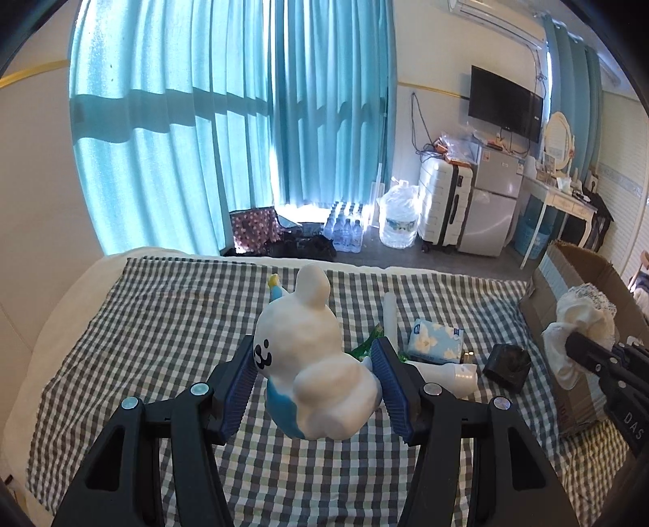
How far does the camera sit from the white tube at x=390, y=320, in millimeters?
330 mm
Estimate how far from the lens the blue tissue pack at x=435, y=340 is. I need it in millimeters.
291 mm
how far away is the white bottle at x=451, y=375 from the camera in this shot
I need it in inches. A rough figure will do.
10 in
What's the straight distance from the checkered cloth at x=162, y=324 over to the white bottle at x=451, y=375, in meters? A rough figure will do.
0.42 m
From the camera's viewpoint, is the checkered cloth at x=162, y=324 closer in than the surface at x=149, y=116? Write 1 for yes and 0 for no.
1
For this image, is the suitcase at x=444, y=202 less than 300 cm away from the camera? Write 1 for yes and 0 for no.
1
